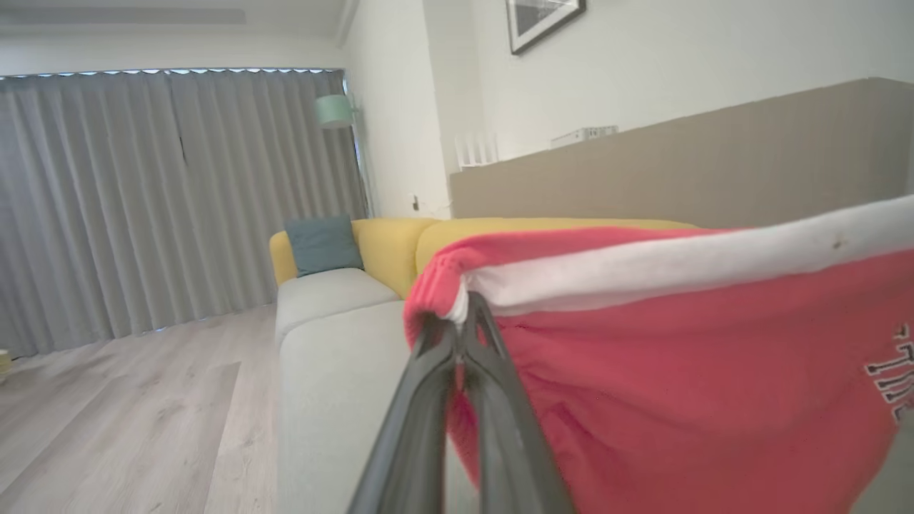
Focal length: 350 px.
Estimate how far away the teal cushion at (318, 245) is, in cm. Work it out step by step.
Physical size ~ 43.6 cm
Endpoints: (292, 249), (354, 241)
Size in pixels = sqrt((354 - 292)**2 + (249 - 241)**2) = 63 px
Distance from the camera = focal length * physical size / size in pixels = 350 * 43.6 / 63 = 242.2 cm
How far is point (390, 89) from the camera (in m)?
2.305
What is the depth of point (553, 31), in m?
1.353
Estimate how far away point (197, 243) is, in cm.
297.8
